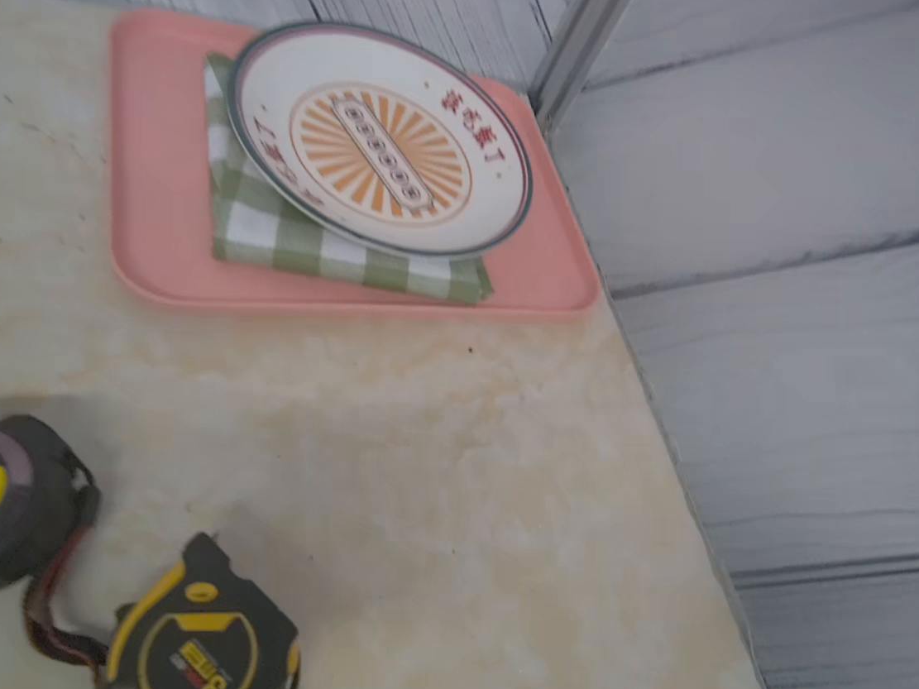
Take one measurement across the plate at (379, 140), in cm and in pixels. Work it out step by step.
Real span ≈ 19.7 cm
Edge pixels: (232, 72), (527, 209)
Span in pixels = √((527 − 232)² + (209 − 72)²) = 325 px
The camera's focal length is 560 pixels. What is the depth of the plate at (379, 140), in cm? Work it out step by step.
Distance = focal length × real span / span in pixels = 560 × 19.7 / 325 = 33.9 cm
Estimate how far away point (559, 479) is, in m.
0.32
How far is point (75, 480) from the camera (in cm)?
23.2
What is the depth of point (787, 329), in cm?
34.8
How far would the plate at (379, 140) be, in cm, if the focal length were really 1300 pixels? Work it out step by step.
Distance = focal length × real span / span in pixels = 1300 × 19.7 / 325 = 78.8 cm
